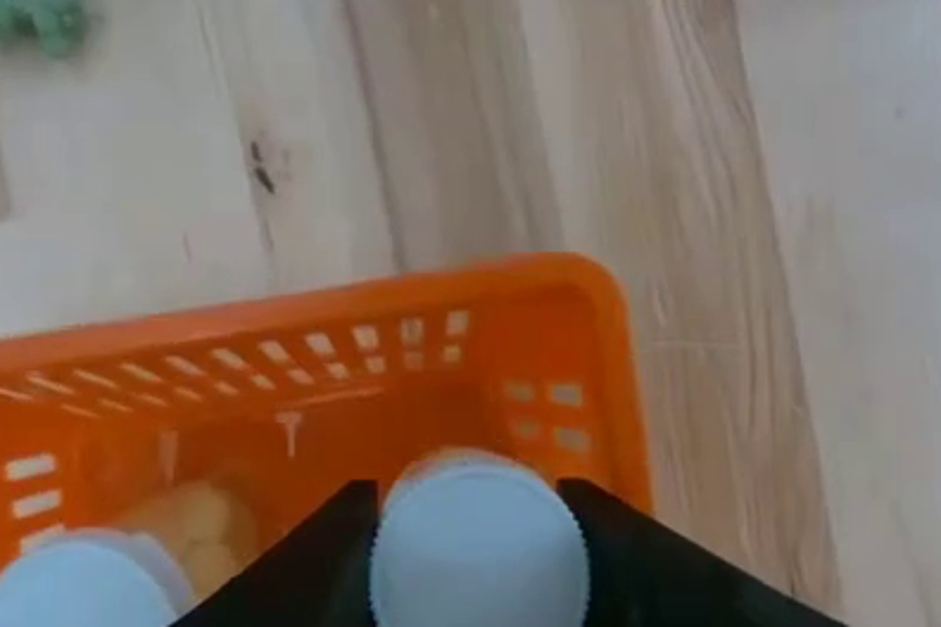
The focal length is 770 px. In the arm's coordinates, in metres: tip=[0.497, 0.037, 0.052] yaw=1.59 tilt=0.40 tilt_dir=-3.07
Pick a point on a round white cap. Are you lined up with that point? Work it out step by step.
Round white cap: at (474, 571)
Where the gripper would land: (477, 517)
Offset right in the picture ~ -0.002 m
Offset up in the picture ~ -0.004 m
Picture right, in the arm's axes = (cos(yaw), sin(yaw)) = (cos(1.59), sin(1.59)) = (-0.019, 1.000)
Picture up, in the arm's axes = (-sin(yaw), cos(yaw)) = (-1.000, -0.019)
Move = offset right * picture right + offset up * picture up = -0.002 * (-0.019, 1.000) + (-0.004) * (-1.000, -0.019) = (0.004, -0.002) m
Target = tip + move = (0.497, 0.037) + (0.004, -0.002) = (0.501, 0.035) m
Distance to move = sqrt(0.004**2 + (-0.002)**2) = 0.004 m
Lined up (within 0.02 m)? 0.004 < 0.02, so yes
